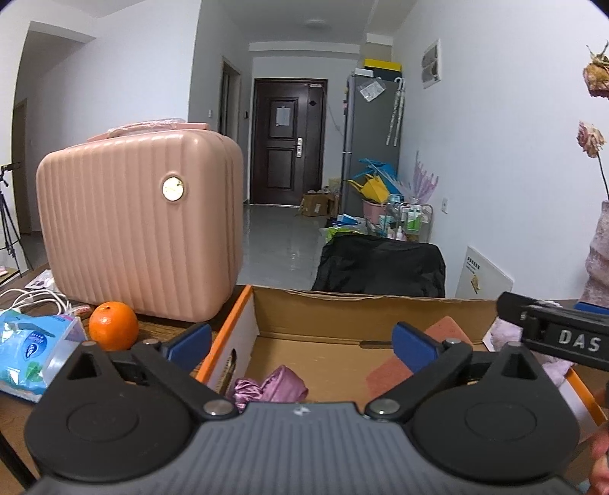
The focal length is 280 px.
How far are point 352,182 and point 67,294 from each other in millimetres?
2487

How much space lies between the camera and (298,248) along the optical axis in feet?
9.55

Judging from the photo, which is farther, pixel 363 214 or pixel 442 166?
pixel 363 214

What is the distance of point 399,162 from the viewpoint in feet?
8.61

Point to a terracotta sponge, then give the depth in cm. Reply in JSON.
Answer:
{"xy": [392, 369], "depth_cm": 22.8}

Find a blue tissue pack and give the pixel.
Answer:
[31, 354]

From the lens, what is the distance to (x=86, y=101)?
2054 mm

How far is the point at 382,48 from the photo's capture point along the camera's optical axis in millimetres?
2713

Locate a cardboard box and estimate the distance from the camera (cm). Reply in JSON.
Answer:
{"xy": [343, 305], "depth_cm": 31.0}

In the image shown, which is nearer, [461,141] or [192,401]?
[192,401]

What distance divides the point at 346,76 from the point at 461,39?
3066 mm

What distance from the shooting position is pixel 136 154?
9.94 inches

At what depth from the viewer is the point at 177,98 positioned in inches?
82.59

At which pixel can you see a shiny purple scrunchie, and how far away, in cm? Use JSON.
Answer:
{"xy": [270, 388], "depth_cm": 18.7}

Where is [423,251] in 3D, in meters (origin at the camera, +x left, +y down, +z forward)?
(-0.462, -0.014, 1.026)

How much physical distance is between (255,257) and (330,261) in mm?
1628

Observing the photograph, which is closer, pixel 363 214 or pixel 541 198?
pixel 541 198

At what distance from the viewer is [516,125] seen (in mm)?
824

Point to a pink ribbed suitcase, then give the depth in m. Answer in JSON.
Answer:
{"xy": [141, 225], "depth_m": 0.281}

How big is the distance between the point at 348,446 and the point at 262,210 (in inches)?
172.88

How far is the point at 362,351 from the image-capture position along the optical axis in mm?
315

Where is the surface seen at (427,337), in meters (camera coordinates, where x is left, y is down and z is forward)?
(-0.052, 0.035, 0.108)
